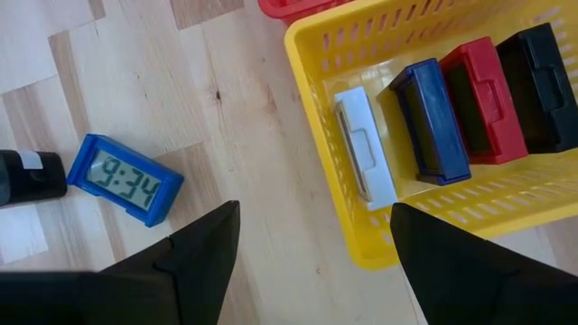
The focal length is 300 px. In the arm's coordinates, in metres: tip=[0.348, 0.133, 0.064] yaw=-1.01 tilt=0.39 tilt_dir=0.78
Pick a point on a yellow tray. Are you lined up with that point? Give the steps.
Yellow tray: pixel (361, 248)
Spot straight below the gripper: (318, 196)
Error right in the image ~ 0.020 m
Error up in the image ~ -0.019 m
Image right, in the arm's axes = (cos(yaw), sin(yaw)) = (cos(-1.01), sin(-1.01)) = (0.532, -0.847)
Image up, in the arm's axes = (-sin(yaw), cos(yaw)) = (0.847, 0.532)
Move = error right * image right + error up * image up = 0.020 * (0.532, -0.847) + (-0.019) * (0.847, 0.532) = (-0.005, -0.027) m
Goal = tip + move = (0.348, 0.133) + (-0.005, -0.027) = (0.343, 0.106) m
Length of the move = sqrt((-0.005)**2 + (-0.027)**2) = 0.027 m
Lined up (within 0.02 m)? 0.027 >= 0.02, so no
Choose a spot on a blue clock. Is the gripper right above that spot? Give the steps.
Blue clock: pixel (125, 189)
Spot straight below the gripper: (318, 196)
Error right in the image ~ -0.119 m
Error up in the image ~ 0.004 m
Image right, in the arm's axes = (cos(yaw), sin(yaw)) = (cos(-1.01), sin(-1.01)) = (0.532, -0.847)
Image up, in the arm's axes = (-sin(yaw), cos(yaw)) = (0.847, 0.532)
Move = error right * image right + error up * image up = -0.119 * (0.532, -0.847) + 0.004 * (0.847, 0.532) = (-0.060, 0.103) m
Goal = tip + move = (0.348, 0.133) + (-0.060, 0.103) = (0.288, 0.236) m
Length of the move = sqrt((-0.060)**2 + 0.103**2) = 0.119 m
Lined up (within 0.02 m)? 0.119 >= 0.02, so no
